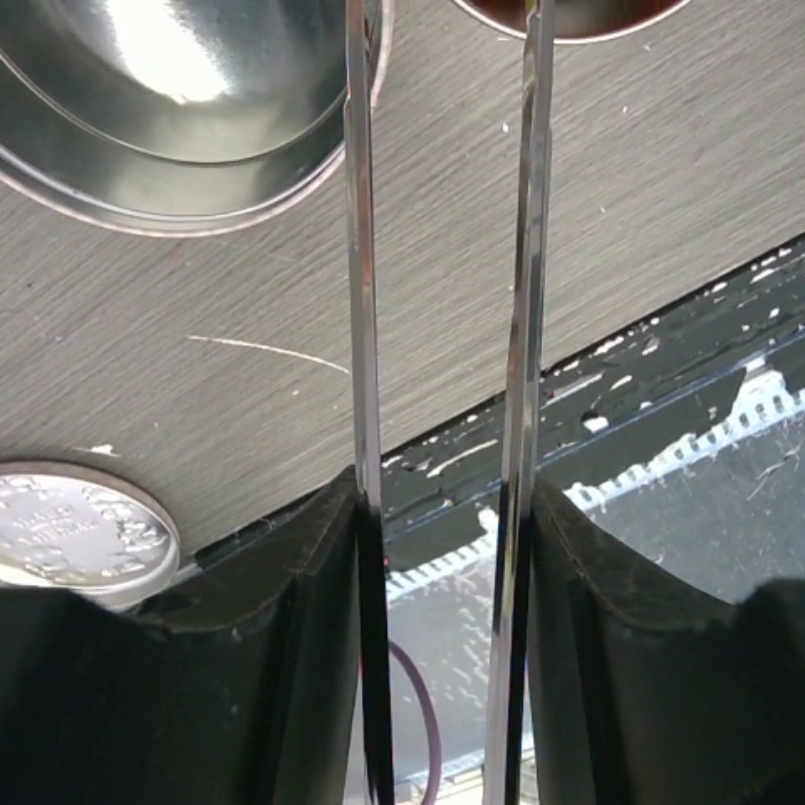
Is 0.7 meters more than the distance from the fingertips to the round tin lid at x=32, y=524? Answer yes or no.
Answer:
Yes
